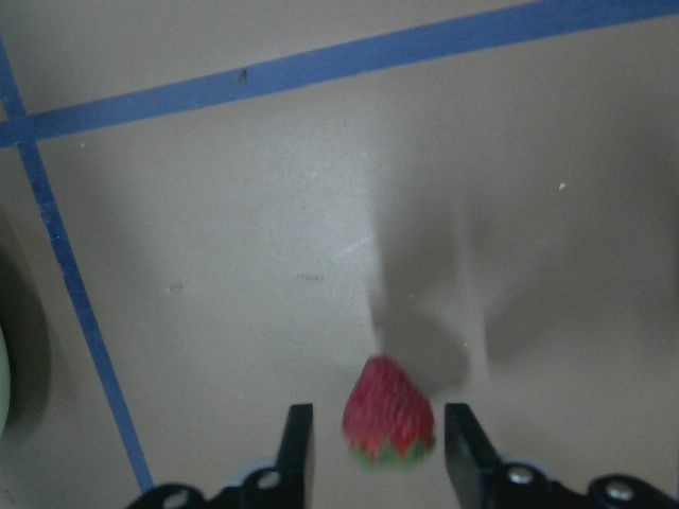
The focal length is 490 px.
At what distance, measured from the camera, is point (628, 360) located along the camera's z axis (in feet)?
0.54

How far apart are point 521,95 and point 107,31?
0.14 metres

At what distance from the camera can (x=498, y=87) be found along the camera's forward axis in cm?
14.7

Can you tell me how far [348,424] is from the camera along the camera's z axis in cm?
18.3

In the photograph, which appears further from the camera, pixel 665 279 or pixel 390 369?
pixel 390 369

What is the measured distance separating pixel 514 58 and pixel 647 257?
0.07m

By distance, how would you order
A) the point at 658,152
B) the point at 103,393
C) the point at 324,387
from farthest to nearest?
1. the point at 103,393
2. the point at 324,387
3. the point at 658,152

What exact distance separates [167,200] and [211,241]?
0.075ft

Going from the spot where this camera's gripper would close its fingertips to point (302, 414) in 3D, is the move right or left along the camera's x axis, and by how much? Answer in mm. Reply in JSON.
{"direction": "left", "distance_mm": 23}

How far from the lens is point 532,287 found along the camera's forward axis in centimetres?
16.4

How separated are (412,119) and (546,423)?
0.12 m

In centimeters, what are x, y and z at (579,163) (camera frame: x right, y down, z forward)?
(7.2, -2.8, 14.8)

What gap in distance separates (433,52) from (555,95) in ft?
0.12

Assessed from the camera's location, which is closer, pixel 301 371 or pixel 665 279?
pixel 665 279

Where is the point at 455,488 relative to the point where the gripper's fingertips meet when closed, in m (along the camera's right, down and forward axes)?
(0.020, 0.007, -0.023)

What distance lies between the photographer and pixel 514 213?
15.8 cm

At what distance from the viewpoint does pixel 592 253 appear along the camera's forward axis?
15.5 cm

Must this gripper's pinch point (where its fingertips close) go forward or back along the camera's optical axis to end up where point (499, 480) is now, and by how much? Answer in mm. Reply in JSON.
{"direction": "back", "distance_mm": 49}

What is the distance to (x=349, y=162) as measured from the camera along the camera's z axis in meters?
0.17

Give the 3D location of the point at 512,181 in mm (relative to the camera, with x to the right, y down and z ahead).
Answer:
(54, -23, 154)

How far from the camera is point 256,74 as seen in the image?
164 millimetres

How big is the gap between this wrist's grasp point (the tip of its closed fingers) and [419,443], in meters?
0.02

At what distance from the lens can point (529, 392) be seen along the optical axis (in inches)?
6.96

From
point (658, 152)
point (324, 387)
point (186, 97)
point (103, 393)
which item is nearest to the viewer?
point (658, 152)

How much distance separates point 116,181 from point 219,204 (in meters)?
0.04

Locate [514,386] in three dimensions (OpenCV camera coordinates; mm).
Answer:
(62, 47, 177)

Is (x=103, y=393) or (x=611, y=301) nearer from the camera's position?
(x=611, y=301)
